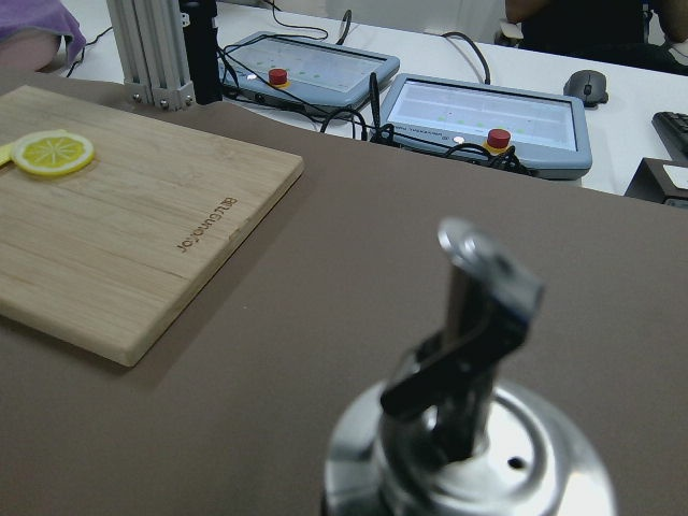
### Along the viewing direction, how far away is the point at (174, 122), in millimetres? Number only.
508

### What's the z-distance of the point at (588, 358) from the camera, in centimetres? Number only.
31.7

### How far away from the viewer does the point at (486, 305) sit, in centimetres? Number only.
15.7

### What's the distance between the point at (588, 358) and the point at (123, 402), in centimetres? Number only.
28.3

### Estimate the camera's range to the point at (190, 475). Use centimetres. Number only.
24.9

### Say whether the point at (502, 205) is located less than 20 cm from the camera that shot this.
Nope

